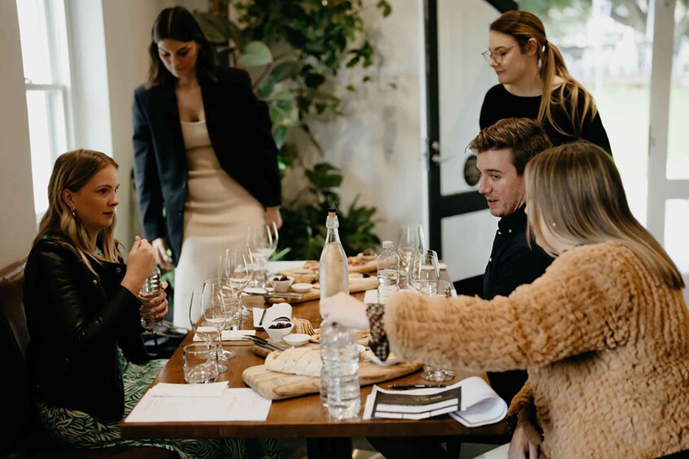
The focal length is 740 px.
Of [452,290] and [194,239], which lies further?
[194,239]

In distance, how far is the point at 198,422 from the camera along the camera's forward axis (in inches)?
58.4

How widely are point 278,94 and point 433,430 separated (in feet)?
11.0

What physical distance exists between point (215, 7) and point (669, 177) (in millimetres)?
3176

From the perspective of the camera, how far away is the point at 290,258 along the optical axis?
183 inches

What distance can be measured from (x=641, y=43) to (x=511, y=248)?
12.4ft

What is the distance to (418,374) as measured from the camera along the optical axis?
172 cm

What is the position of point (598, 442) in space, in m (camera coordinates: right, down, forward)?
(0.48, 0.40, 1.39)

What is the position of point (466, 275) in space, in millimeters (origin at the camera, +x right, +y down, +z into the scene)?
(804, 305, 4855)

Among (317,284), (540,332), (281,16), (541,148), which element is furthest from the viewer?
(281,16)

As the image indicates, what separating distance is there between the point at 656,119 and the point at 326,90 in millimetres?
2224

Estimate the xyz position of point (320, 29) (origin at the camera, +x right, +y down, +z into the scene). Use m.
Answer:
(-0.15, -1.28, 4.72)

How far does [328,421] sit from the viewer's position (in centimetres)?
146

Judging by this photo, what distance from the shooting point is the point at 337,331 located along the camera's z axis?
5.08 feet

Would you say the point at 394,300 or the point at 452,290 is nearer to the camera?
the point at 394,300

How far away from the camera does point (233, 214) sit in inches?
131

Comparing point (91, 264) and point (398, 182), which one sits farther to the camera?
point (398, 182)

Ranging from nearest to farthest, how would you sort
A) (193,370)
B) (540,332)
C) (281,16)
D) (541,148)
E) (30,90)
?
(540,332) < (193,370) < (541,148) < (30,90) < (281,16)

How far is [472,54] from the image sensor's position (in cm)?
457

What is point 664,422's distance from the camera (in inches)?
53.1

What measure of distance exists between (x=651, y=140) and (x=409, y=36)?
1.77m

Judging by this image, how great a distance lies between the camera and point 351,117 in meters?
5.11

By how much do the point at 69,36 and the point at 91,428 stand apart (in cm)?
233
